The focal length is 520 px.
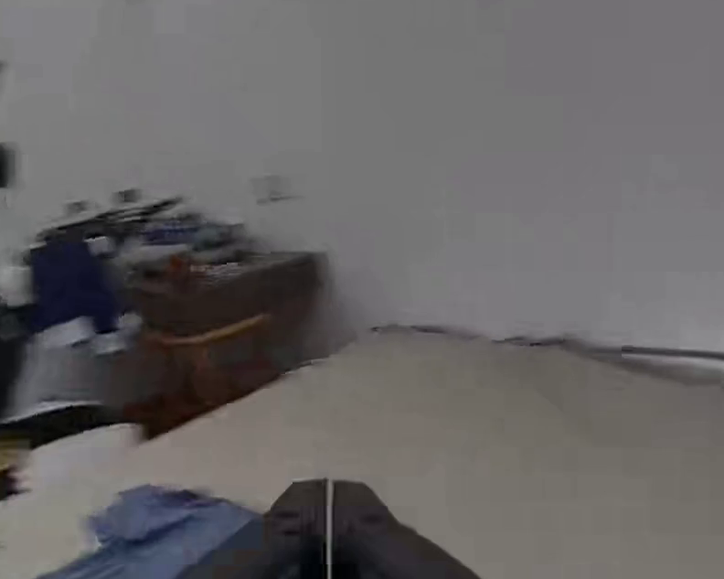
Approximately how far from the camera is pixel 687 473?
720 millimetres

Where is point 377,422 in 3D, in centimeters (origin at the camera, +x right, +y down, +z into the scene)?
(3.3, 27.8, 107.2)

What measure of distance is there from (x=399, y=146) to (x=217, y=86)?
94.2 cm

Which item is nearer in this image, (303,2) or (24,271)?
(24,271)

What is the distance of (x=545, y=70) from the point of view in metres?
1.214

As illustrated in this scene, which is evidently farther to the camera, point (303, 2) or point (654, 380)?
point (303, 2)

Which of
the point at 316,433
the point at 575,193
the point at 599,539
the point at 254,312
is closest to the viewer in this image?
the point at 599,539

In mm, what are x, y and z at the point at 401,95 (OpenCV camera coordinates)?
(124, -581, 1493)

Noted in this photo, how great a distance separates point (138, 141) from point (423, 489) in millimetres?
2075

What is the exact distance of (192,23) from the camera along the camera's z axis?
2015mm

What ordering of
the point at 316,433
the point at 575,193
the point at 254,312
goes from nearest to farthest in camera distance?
1. the point at 316,433
2. the point at 575,193
3. the point at 254,312

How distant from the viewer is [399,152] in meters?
1.553

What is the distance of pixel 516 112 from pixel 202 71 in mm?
1406

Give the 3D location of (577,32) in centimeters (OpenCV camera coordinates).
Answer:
(54.7, -63.4, 113.1)

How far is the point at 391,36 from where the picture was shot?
1.458 metres

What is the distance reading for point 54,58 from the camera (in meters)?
1.852

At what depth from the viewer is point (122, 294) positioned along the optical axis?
1277 millimetres

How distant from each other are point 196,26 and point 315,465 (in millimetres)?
1924

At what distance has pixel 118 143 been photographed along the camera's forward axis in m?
2.136

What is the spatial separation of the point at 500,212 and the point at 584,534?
0.940m

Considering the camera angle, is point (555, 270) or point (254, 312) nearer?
point (555, 270)

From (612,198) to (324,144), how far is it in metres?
0.965

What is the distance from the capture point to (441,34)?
135.9cm
